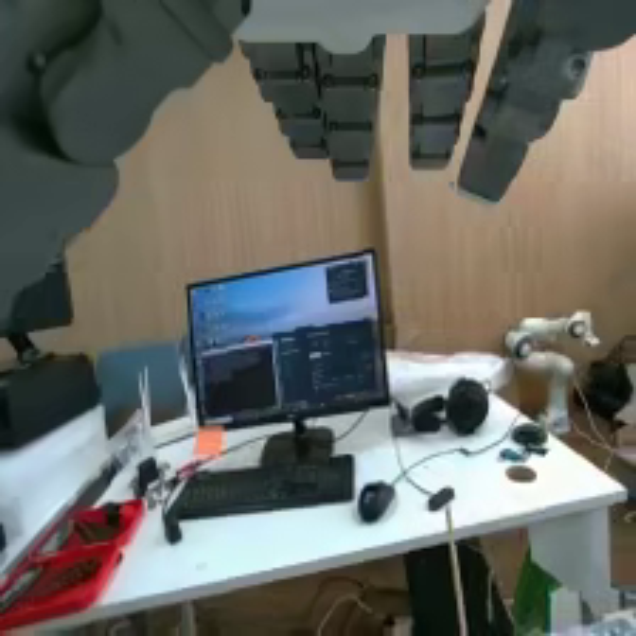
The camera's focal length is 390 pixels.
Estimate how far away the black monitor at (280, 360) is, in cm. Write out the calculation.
Real size: about 53.1 cm
Endpoints: (193, 368), (383, 351)
Apparent size = sqrt((383 - 193)^2 + (368 - 351)^2) = 191 px
Depth = focal length * real size / apparent size = 390 * 53.1 / 191 = 108.4 cm
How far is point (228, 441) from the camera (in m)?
1.229
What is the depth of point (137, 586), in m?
0.726
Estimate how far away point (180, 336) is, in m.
2.763
